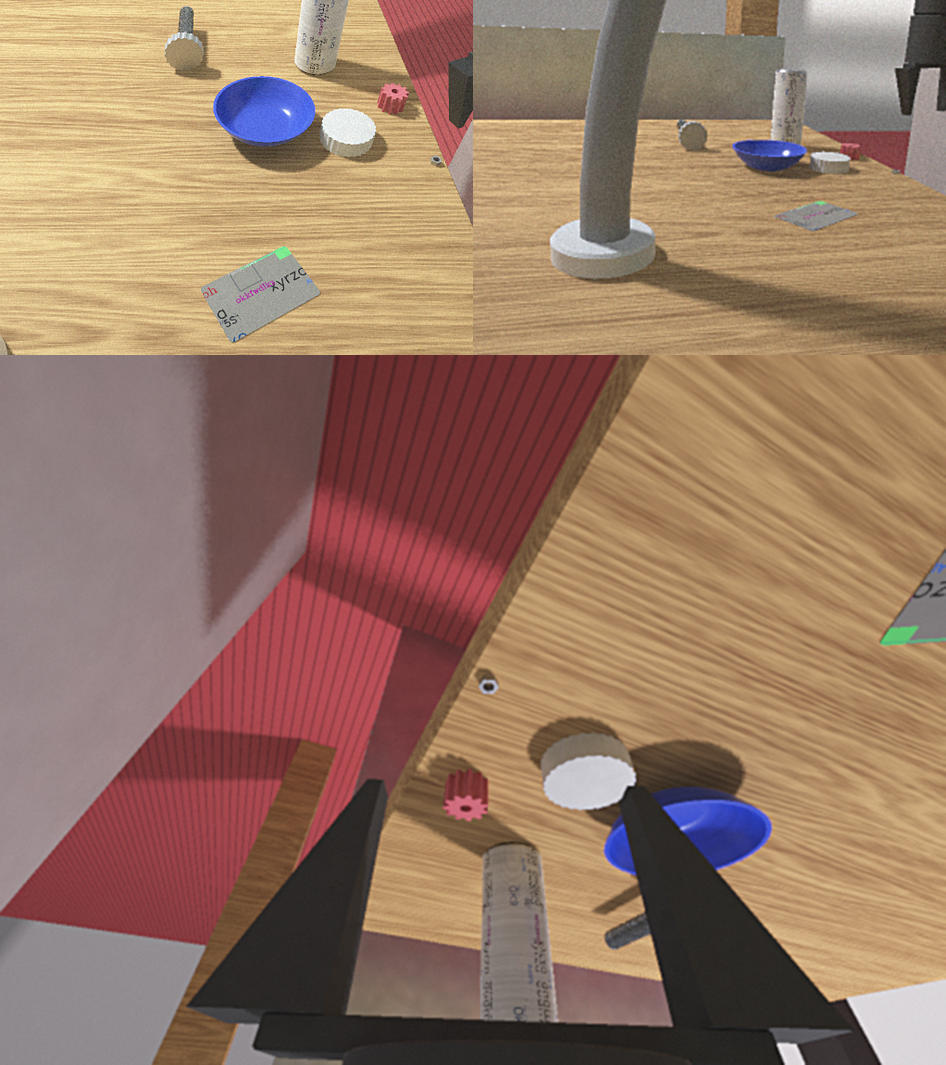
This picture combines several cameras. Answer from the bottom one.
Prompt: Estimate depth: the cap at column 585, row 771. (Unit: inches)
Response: 9.6 inches.

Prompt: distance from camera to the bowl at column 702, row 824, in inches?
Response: 12.1 inches.

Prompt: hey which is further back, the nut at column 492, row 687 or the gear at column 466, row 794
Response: The gear.

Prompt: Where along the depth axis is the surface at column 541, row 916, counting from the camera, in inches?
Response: 12.0 inches.

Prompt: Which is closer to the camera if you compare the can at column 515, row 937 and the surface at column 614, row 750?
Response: The surface at column 614, row 750.

